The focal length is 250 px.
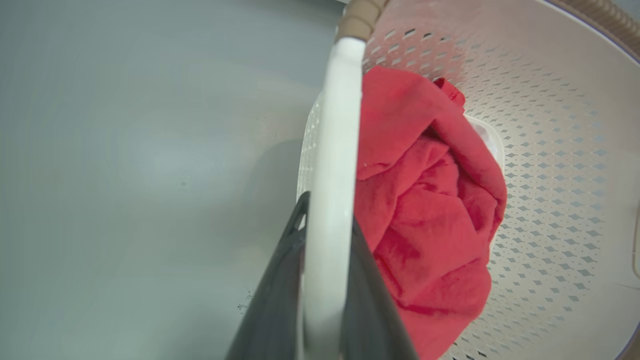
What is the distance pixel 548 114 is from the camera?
0.220 meters

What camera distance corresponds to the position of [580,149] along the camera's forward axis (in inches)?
8.62

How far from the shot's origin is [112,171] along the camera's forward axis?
19.6 cm

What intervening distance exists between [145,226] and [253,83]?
16.1cm

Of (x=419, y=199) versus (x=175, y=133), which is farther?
(x=175, y=133)

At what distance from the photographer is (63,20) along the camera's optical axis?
18.2cm

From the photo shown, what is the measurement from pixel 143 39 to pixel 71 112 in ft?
0.278

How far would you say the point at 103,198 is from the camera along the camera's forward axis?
7.61 inches

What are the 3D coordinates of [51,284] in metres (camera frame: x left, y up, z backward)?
(0.217, -0.076, -0.184)

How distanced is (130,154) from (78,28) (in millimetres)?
112

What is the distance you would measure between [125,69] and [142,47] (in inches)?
0.94

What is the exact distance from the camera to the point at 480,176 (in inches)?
6.10

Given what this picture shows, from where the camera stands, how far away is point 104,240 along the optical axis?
19.2 centimetres

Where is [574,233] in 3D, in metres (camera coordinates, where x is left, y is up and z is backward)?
(-0.247, -0.041, -0.225)

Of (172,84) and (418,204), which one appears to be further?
(172,84)

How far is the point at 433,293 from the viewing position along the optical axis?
13.8cm

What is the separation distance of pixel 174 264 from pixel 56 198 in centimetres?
10.8

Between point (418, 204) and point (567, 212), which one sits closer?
point (418, 204)

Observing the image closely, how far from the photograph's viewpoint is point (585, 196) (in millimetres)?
219

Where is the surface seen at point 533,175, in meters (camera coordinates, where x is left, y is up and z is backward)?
(-0.230, 0.017, -0.257)

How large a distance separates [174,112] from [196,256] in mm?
128
